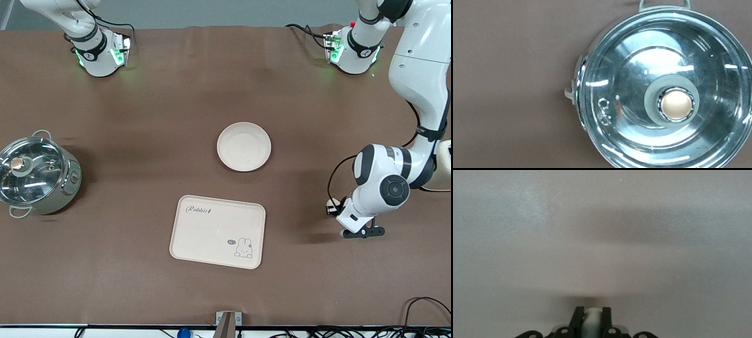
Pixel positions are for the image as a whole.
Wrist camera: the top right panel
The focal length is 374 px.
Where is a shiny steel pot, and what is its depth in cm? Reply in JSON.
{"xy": [666, 100], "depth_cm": 45.7}
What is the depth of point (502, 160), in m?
0.648
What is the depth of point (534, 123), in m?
0.645
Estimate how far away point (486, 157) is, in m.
0.649
